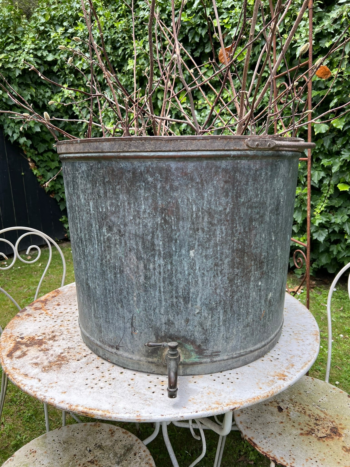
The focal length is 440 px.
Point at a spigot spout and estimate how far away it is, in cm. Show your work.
Pixel: (170, 365)
Edges: (165, 342), (176, 396)
Size in pixels = √((176 - 165)² + (396 - 342)²) = 55 px
Physical size ≈ 11.0 cm
Distance = focal length · physical size / size in pixels = 440 · 11.0 / 55 = 88.0 cm
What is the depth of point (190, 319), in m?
0.92
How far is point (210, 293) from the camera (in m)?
0.91
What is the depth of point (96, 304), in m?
0.99
